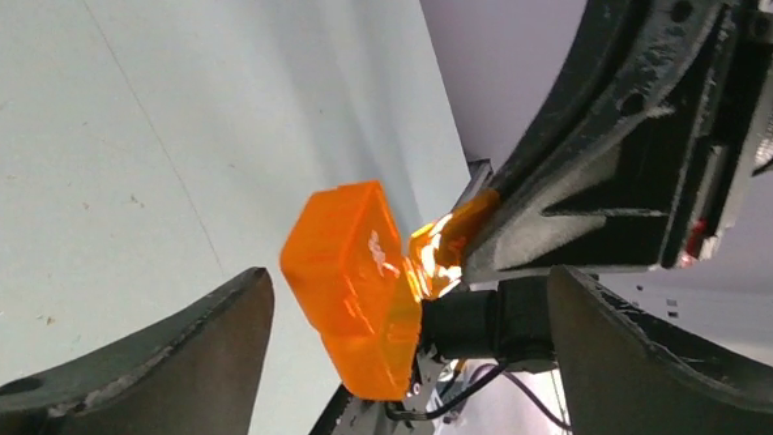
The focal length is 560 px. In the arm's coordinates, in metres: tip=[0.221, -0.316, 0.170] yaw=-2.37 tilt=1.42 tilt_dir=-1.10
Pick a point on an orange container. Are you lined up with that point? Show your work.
Orange container: at (344, 268)
Where the gripper would land if it went straight down: (378, 282)
Gap right in the image ≈ -0.018 m
Gap up in the image ≈ -0.002 m
Image right, in the arm's axes = (cos(yaw), sin(yaw)) = (cos(-2.37), sin(-2.37)) = (-0.717, -0.697)
Image up, in the arm's axes = (-sin(yaw), cos(yaw)) = (0.697, -0.717)
Move = gap right · image right + gap up · image up = -0.018 · (-0.717, -0.697) + (-0.002) · (0.697, -0.717) = (0.012, 0.014) m
Target = tip + move = (0.221, -0.316) + (0.012, 0.014) = (0.233, -0.302) m
Distance to move = √(0.012² + 0.014²) = 0.018 m
Lined up (within 0.02 m)? 0.018 < 0.02, so yes
